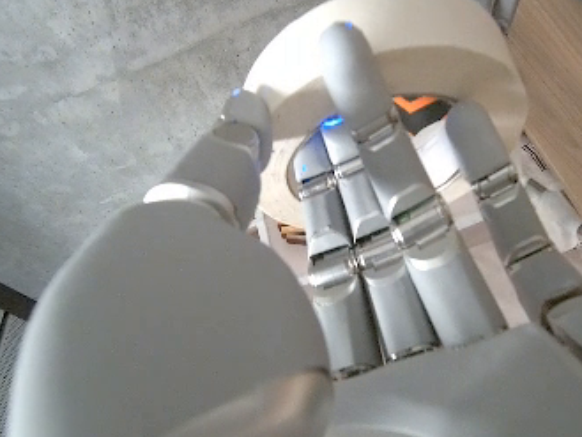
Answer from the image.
Of point (57,78) and the tape at (382,38), which sits deeper in the scene?
Point (57,78) is the farther one.
What's the range from the camera to point (535,193) in cm?
Close to 61.8 cm.
Would you say point (126,193) sits under 50 cm away from the camera? Reply YES or NO.
NO
Guess how far point (153,121) is from the lens. I need it in cm.
Roughly 103.4 cm.
I'd like the distance from the camera to point (211,71). I need it in cm.
I'd say 96.0 cm.
Along the viewing direction, how far away is point (216,29) in cm?
89.6 cm.
How far is it from the tape at (382,38) over to point (216,29) in cm?
The distance is about 85.4 cm.
What's the camera's distance to point (140,92) in cm?
Somewhere near 98.1 cm.
